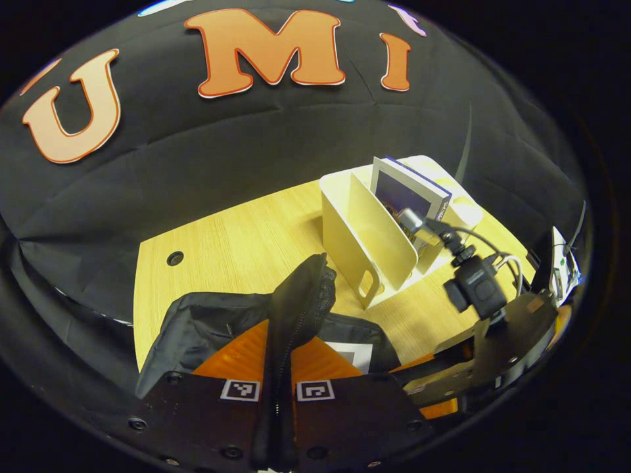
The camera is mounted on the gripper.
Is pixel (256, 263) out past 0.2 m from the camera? yes
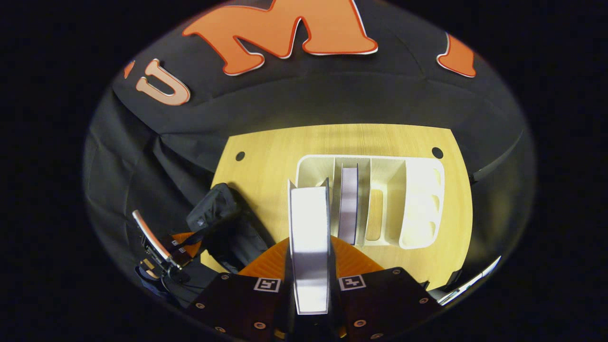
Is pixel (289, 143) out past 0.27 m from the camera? yes
